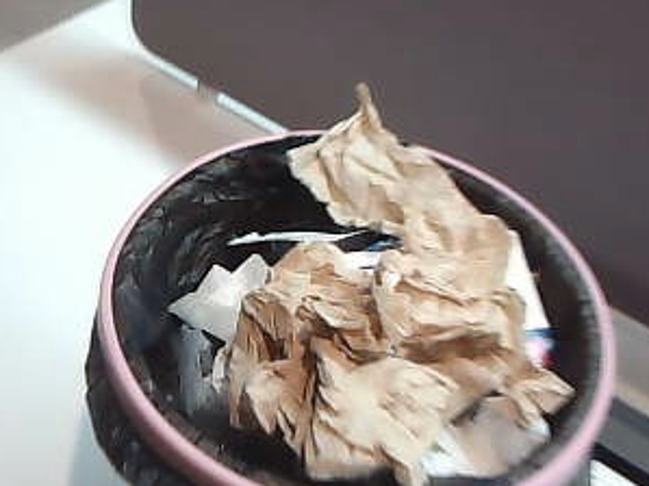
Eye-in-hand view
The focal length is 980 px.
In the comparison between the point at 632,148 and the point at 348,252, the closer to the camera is the point at 348,252.
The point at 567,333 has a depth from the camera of 50.4 cm.
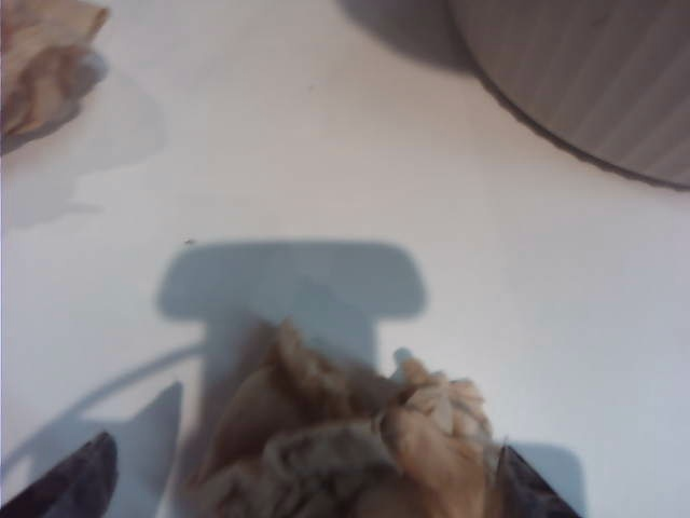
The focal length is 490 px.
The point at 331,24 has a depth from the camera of 18.9 cm.
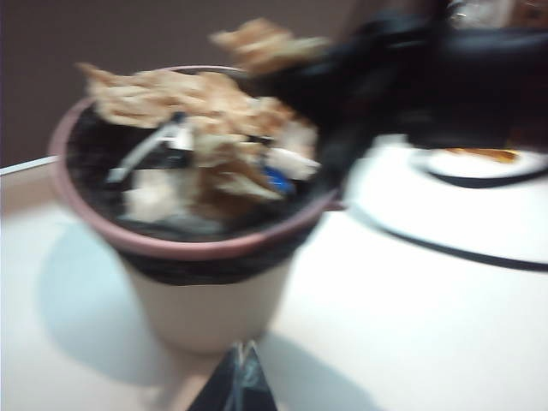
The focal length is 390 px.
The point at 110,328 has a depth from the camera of 48.7 cm.
